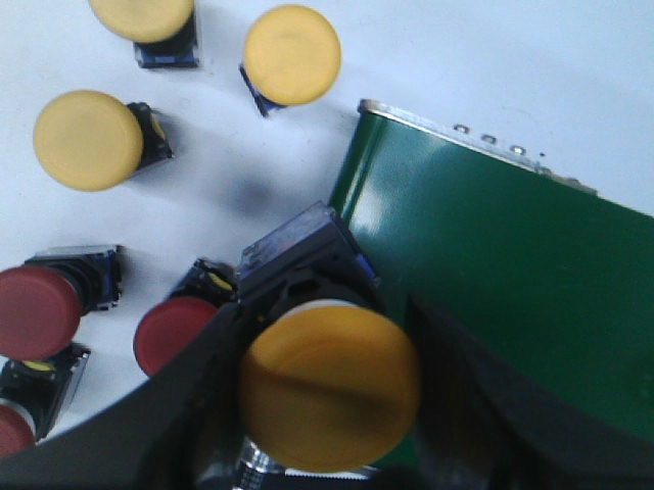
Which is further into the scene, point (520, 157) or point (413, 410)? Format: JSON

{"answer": "point (520, 157)"}

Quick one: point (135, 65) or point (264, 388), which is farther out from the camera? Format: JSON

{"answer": "point (135, 65)"}

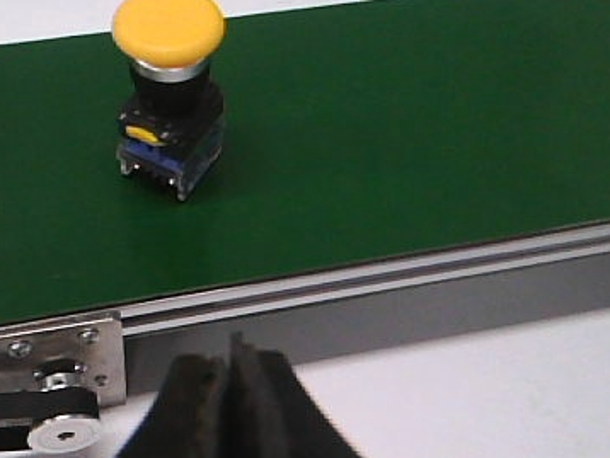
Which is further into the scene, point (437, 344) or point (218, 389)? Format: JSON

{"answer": "point (437, 344)"}

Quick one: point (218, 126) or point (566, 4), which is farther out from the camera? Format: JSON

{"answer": "point (566, 4)"}

